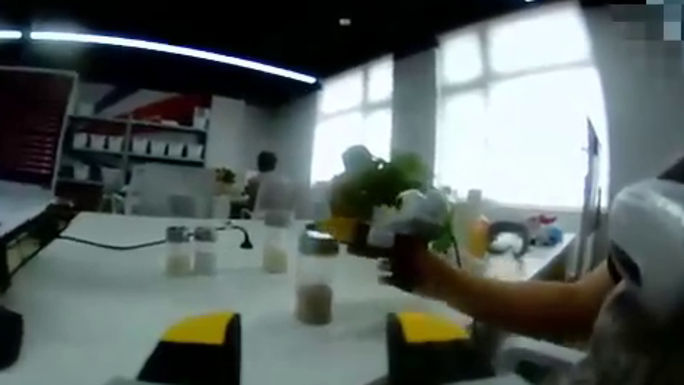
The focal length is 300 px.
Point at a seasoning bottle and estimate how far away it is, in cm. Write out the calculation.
Pixel: (318, 249)
Endpoints: (296, 276), (334, 279)
Apparent size = sqrt((334 - 296)^2 + (279 - 276)^2) = 38 px
Actual size: about 4.9 cm
Distance = focal length * actual size / apparent size = 300 * 4.9 / 38 = 38.7 cm
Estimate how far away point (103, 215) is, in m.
0.999
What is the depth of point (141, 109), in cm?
459.5
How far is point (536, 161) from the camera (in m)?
2.019
